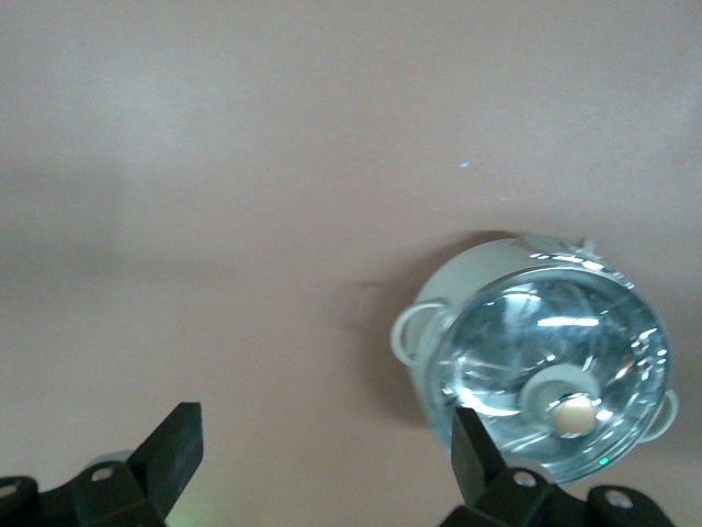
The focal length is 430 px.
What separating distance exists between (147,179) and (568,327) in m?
0.52

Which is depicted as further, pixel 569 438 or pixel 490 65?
pixel 490 65

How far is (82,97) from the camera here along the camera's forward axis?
47.8cm

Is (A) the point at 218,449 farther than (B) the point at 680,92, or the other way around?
(A) the point at 218,449

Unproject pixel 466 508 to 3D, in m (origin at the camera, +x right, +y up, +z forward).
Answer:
(0.023, -0.049, 0.087)

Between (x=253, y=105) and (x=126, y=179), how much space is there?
0.17 metres

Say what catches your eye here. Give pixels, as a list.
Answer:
- pot (548, 362)

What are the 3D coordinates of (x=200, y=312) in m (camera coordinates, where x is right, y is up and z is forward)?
(-0.195, -0.056, 0.538)

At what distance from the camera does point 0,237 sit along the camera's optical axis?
51.5cm

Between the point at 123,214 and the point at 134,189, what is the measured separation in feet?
0.11

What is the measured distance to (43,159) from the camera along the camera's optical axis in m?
0.49

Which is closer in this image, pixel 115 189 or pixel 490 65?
pixel 490 65

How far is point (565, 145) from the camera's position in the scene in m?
0.49

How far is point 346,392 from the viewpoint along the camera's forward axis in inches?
22.24

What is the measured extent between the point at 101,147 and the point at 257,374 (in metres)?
0.33

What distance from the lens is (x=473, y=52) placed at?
46.8 cm

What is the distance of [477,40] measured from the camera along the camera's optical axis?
1.525 feet

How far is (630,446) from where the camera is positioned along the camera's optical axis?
42.4 centimetres
